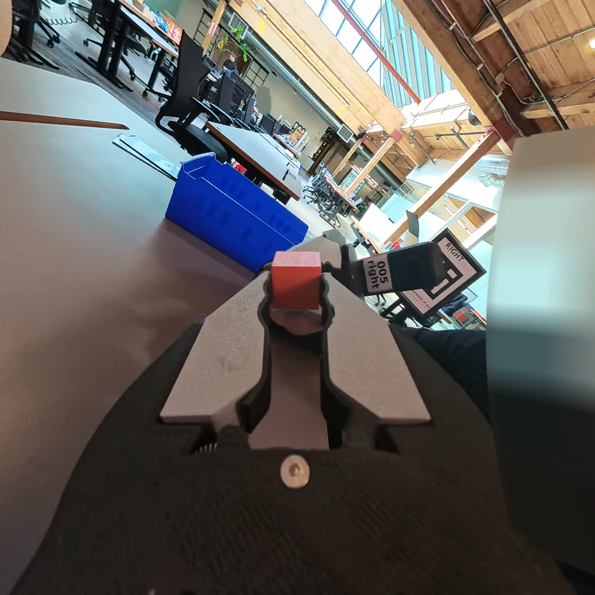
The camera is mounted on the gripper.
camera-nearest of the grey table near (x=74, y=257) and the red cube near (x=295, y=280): the red cube
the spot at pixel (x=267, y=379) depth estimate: 0.075 metres
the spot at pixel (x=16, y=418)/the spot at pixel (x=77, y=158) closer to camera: the spot at pixel (x=16, y=418)
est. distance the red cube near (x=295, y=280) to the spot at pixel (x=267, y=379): 0.066 metres
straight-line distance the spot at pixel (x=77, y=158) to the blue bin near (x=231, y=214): 0.253 metres
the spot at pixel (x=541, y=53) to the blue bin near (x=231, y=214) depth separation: 2.485 metres
